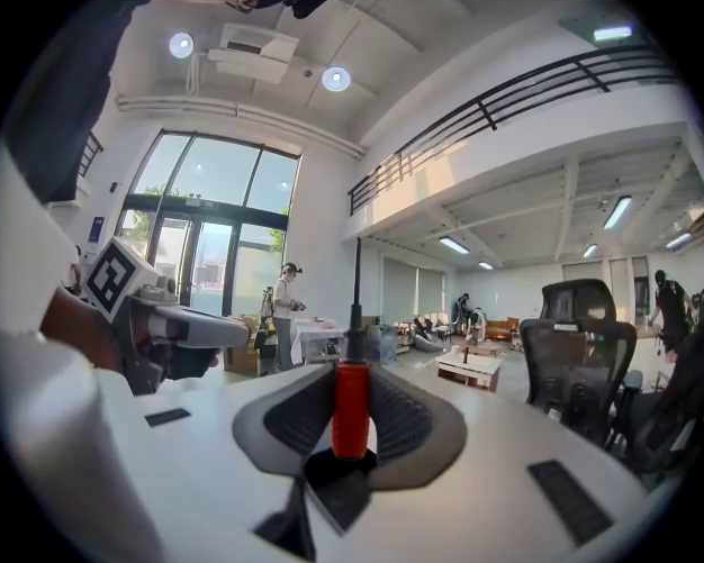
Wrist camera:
the spot at (308,252) vs the spot at (386,224) depth delta:
0.58 m
the spot at (376,136) vs the spot at (232,252) depth delta:
0.53 m
more distant of the spot at (418,139) / the spot at (234,205):
the spot at (234,205)
the spot at (418,139)–the spot at (376,136) distance:
1.71 m
distance camera to the spot at (283,329):
1.97 m
